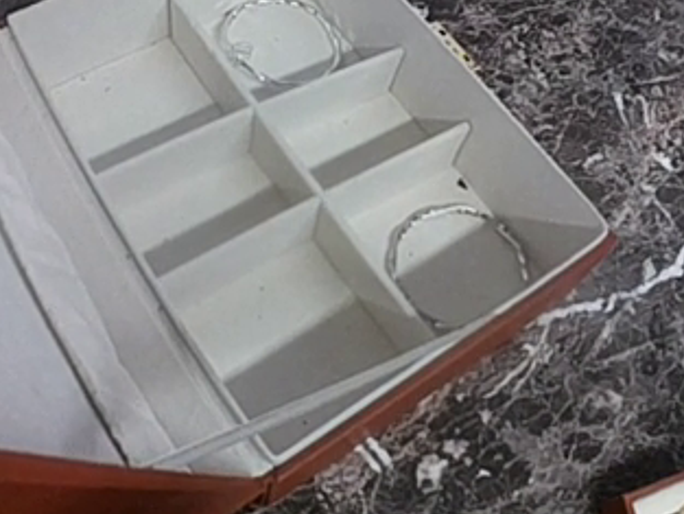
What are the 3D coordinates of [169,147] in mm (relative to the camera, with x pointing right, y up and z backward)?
(-74, 46, -314)

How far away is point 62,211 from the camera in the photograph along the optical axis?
260mm

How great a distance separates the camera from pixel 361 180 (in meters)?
0.319

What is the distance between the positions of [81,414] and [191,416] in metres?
0.065

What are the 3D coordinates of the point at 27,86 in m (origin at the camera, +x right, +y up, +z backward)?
(-0.129, 0.068, -0.283)

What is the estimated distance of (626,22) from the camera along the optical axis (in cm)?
44.4

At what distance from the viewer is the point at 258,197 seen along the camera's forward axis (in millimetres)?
338

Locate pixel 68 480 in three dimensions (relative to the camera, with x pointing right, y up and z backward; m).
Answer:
(-0.038, -0.030, -0.096)

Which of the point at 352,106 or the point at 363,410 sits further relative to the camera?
the point at 352,106

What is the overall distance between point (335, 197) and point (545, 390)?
125 millimetres

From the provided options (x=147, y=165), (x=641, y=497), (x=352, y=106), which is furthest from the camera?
(x=352, y=106)

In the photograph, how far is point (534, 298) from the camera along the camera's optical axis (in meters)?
0.281

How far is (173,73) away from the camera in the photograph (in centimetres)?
36.2

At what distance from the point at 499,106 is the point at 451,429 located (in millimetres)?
138

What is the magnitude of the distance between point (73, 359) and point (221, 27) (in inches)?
9.38

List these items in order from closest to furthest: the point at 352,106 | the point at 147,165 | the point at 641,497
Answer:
the point at 641,497 → the point at 147,165 → the point at 352,106

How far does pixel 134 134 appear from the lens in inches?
13.55

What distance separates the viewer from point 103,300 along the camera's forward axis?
24.9 cm

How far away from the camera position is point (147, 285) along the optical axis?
0.830ft

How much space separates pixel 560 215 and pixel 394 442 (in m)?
0.118

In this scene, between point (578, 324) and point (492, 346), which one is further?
point (578, 324)

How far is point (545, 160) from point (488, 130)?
3.4cm

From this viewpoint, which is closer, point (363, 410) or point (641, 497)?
point (363, 410)
